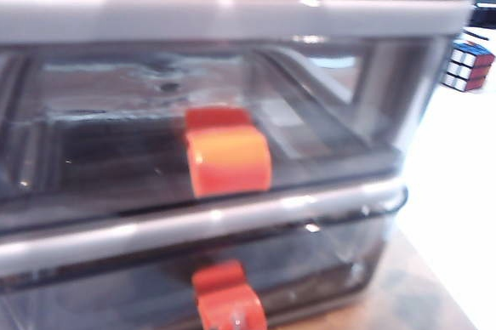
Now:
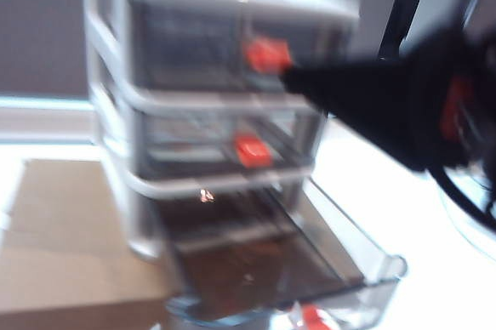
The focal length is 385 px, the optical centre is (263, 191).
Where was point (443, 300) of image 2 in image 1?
out of view
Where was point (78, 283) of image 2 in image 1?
out of view
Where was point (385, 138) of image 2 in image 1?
moved
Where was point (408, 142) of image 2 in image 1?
moved
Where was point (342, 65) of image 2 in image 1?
moved
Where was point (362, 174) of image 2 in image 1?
[416, 138]
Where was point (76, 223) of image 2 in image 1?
out of view
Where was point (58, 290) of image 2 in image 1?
out of view
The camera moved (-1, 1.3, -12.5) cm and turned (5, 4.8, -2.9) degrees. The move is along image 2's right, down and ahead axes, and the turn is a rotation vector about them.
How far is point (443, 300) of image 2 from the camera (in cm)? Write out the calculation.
Same point in image 1: out of view, so can't triangulate
Depth by eye ≈ 40.0 cm
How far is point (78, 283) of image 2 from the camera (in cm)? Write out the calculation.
Same point in image 1: out of view, so can't triangulate
Depth by eye ≈ 22.2 cm
